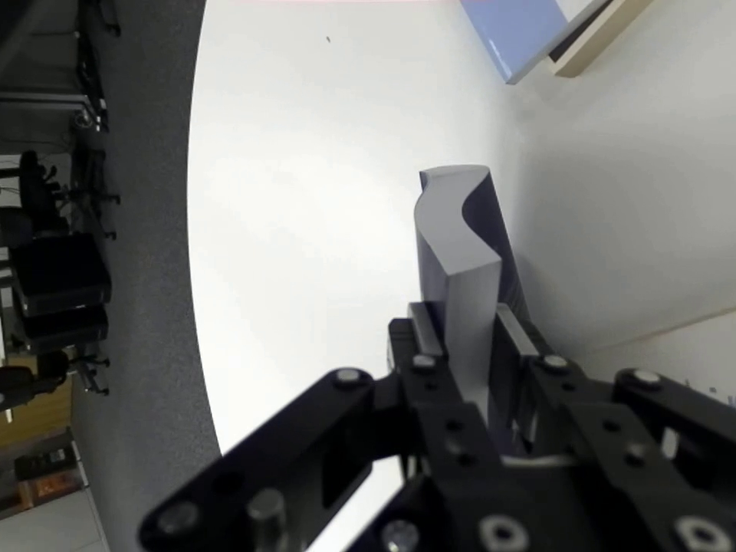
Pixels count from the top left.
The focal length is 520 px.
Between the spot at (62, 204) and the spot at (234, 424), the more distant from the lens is the spot at (62, 204).
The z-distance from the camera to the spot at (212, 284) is 69 cm.
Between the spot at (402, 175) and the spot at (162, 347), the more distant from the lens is the spot at (162, 347).
